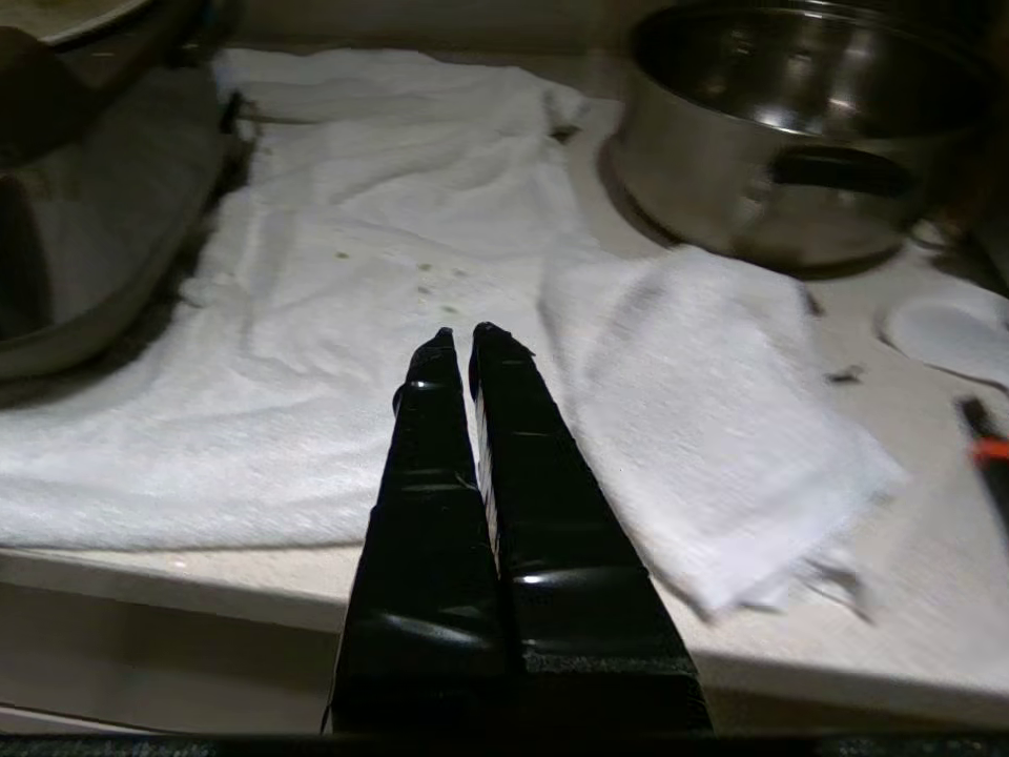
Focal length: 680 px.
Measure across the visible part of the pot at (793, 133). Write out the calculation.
Actual span: about 21.3 cm
Edges: (629, 93), (946, 170)
Span in the image = sqrt((946 - 629)^2 + (170 - 93)^2) = 326 px
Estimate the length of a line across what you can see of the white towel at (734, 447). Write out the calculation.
Actual span: about 20.4 cm
Edges: (632, 262), (809, 581)
Span in the image = sqrt((809 - 632)^2 + (581 - 262)^2) = 365 px
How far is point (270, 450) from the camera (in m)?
0.39
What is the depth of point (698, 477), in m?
0.34
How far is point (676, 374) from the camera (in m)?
0.36
